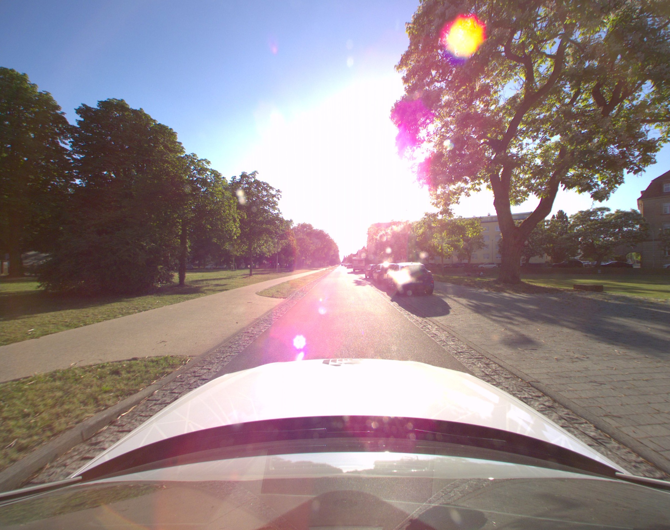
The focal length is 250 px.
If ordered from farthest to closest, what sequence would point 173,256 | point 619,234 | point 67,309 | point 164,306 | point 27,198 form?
point 619,234, point 27,198, point 173,256, point 164,306, point 67,309

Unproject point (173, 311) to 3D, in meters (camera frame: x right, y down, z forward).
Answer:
(-5.16, 1.46, 7.76)

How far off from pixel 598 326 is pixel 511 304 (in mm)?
2857

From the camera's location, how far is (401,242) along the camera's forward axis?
2953cm

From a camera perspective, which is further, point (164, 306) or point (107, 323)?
point (164, 306)

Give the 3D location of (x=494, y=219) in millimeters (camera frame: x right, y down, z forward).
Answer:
(46934, -13080, 76103)

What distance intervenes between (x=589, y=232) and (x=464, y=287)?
4460cm

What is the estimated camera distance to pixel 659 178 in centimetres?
5031

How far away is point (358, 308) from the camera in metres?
8.63

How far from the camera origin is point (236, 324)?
657cm

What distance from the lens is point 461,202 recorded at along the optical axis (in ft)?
54.6

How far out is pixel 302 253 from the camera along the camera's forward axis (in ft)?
167

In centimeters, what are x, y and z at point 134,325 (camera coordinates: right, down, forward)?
(-498, 148, 610)

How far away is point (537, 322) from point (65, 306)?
13.1 meters

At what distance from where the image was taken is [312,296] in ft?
39.1

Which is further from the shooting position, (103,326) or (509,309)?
(509,309)

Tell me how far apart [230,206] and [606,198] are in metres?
16.8

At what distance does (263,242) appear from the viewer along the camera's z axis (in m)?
25.1

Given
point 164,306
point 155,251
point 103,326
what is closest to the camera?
point 103,326

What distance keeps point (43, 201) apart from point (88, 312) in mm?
24680

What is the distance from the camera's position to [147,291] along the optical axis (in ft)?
35.1

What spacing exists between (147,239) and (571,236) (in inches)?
2235

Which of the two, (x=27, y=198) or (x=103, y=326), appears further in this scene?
(x=27, y=198)
